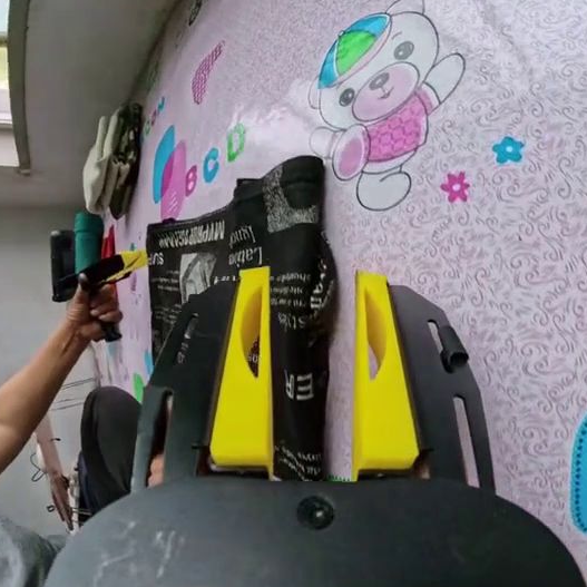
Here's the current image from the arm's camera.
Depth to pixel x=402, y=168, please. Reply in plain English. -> The camera is separated from pixel x=402, y=168 by 6.9 in.
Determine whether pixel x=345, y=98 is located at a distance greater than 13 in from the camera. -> Nope.
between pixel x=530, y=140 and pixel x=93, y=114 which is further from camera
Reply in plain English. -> Of the two, pixel x=530, y=140 and pixel x=93, y=114, the farther is pixel x=93, y=114.
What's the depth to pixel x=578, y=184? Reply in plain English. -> The scene depth at pixel x=578, y=184 is 3.9 in.
